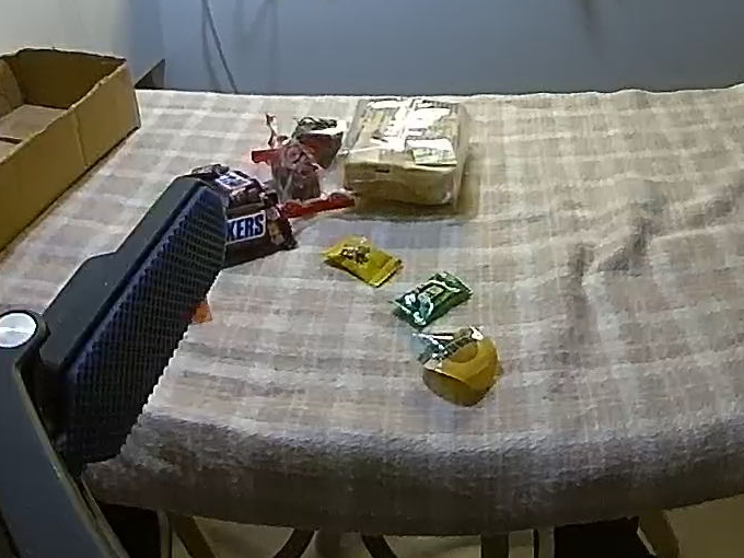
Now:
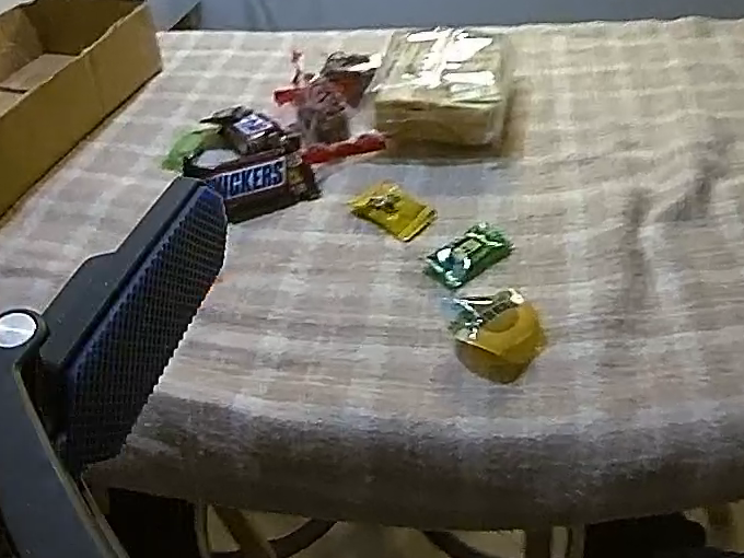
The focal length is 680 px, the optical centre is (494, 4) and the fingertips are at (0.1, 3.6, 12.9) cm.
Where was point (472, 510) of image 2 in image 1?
[441, 517]
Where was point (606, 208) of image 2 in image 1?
[553, 259]
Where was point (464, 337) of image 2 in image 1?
[432, 366]
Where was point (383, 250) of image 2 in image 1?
[355, 294]
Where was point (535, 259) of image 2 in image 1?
[490, 303]
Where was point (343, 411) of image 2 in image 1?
[326, 430]
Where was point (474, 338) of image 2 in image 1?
[440, 367]
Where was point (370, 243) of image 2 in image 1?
[343, 288]
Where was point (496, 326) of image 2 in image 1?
[459, 357]
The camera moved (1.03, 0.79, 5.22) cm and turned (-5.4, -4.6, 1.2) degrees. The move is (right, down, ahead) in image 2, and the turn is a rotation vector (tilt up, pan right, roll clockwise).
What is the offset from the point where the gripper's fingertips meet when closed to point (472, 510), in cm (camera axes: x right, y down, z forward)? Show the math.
Same point in image 1: (441, 517)
Lens distortion: too large to triangulate
Estimated depth ≈ 22.5 cm
Right of the camera ≈ -1.0 cm
Down from the camera ≈ 21.1 cm
From the fingertips = (right, down, depth) - fingertips = (-1.0, 21.1, 22.5) - (0.1, 3.6, 12.9) = (-1.1, 17.5, 9.6) cm
Between the fingers? no
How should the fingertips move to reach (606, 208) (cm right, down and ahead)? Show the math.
Same point in image 1: (553, 259)
Lens distortion: too large to triangulate
Estimated depth ≈ 37.3 cm
Right of the camera ≈ 6.4 cm
Down from the camera ≈ 11.7 cm
From the fingertips = (right, down, depth) - fingertips = (6.4, 11.7, 37.3) - (0.1, 3.6, 12.9) = (6.3, 8.1, 24.4) cm
Between the fingers? no
